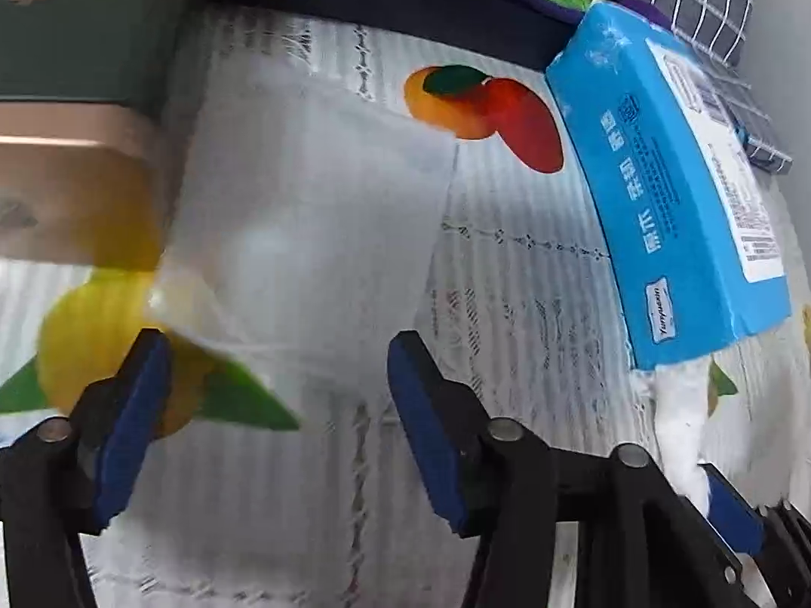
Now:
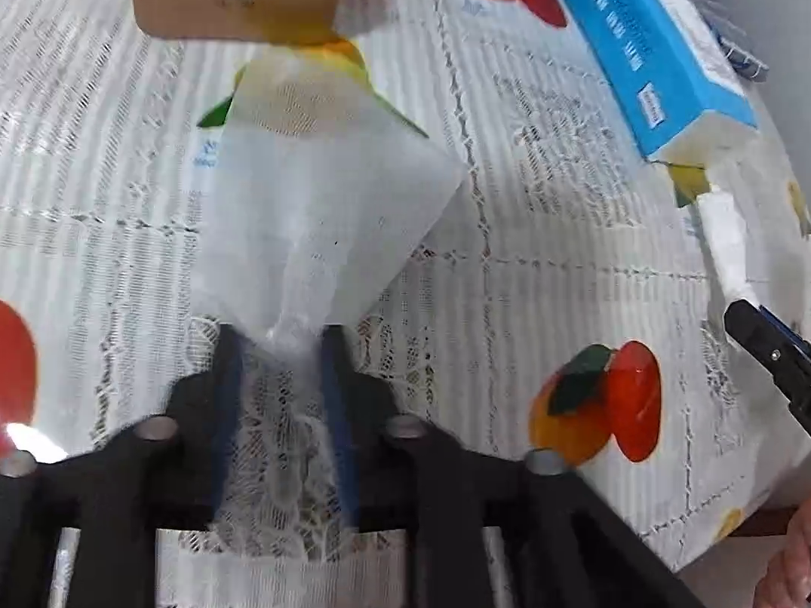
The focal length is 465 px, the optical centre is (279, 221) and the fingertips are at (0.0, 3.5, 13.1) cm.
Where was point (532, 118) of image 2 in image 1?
[479, 359]
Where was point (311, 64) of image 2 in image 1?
[142, 306]
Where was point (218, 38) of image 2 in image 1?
[28, 258]
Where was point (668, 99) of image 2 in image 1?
[686, 308]
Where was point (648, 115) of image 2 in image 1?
[654, 322]
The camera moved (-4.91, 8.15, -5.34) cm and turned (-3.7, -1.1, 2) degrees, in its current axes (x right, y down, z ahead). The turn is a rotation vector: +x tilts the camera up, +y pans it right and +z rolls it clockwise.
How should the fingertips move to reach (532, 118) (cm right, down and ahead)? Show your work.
Match in image 1: (479, 359)
Lens distortion: too large to triangulate
Estimated depth: about 19.1 cm
Right of the camera: about 11.9 cm
Down from the camera: about -4.8 cm
Offset = (right, down, depth) - fingertips = (11.9, -4.8, 19.1) - (0.0, 3.5, 13.1) = (11.9, -8.3, 6.0) cm
If I closed now, would that point be between the fingertips? no
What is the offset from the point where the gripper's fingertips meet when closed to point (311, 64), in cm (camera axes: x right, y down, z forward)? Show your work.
Match in image 1: (142, 306)
Lens distortion: small
Corrected for the turn = (142, 306) rotated by (3.7, 1.1, -2) degrees = (155, 279)
Disparity in y = 279 - 64 = 215 px
Pixels from centre = 279 - 221 = 58 px
Depth = (focal length * move down - pixels from centre * move ahead) / disparity = (465 * 8.15 - 58 * (-5.34)) / 215 = (3789.75 - (-309.72)) / 215 = 4099.47 / 215 = 19.1 cm
Right of the camera: about 1.4 cm
Down from the camera: about -6.7 cm
Offset = (right, down, depth) - fingertips = (1.4, -6.7, 19.1) - (0.0, 3.5, 13.1) = (1.4, -10.2, 6.0) cm
If I closed now, would that point be between the fingertips? no
